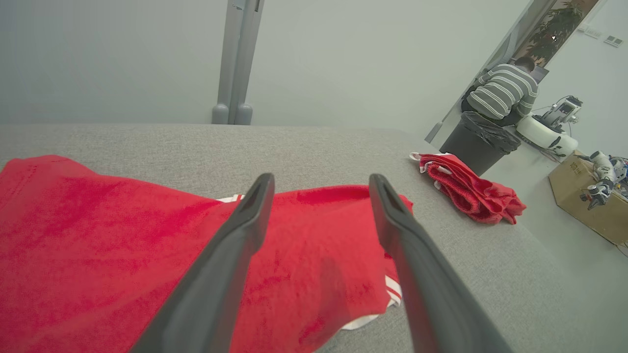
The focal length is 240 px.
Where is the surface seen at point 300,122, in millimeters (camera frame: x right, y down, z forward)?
(-42, -149, 779)

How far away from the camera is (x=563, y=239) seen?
129.7 centimetres

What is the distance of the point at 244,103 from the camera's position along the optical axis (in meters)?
0.643

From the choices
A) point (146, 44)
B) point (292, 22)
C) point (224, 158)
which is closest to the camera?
point (224, 158)

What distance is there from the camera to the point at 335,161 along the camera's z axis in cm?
35.4

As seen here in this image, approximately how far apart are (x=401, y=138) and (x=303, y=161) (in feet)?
0.992

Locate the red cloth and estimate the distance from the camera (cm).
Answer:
(98, 235), 16.0 cm

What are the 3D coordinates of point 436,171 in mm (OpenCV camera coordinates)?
(202, 5, 389)

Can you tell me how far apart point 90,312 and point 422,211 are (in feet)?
1.142

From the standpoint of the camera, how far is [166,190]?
200mm

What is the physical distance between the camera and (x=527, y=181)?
1.744m

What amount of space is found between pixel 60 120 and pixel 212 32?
357 mm

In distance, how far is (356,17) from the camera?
62.0 cm

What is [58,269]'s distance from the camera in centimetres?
13.8

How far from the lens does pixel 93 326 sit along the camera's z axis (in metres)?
0.117

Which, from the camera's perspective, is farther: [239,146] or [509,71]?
[509,71]

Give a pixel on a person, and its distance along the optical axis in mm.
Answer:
(505, 90), 2177 mm

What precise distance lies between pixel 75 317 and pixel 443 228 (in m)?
0.368

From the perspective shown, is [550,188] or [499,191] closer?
[499,191]

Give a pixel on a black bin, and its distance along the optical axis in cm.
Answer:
(479, 139), 108.3 cm
